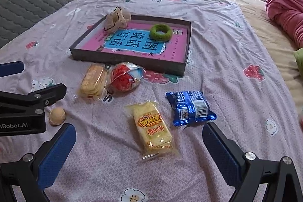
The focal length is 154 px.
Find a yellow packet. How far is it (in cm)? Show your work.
Position in the image: (154, 130)
Edges: (138, 132), (165, 123)
Apparent size = sqrt((165 - 138)^2 + (132 - 123)^2) = 28 px
Physical size: about 3.8 cm
Distance = focal length * physical size / apparent size = 154 * 3.8 / 28 = 20.9 cm
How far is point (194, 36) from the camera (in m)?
0.43
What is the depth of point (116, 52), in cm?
39.1
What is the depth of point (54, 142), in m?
0.08
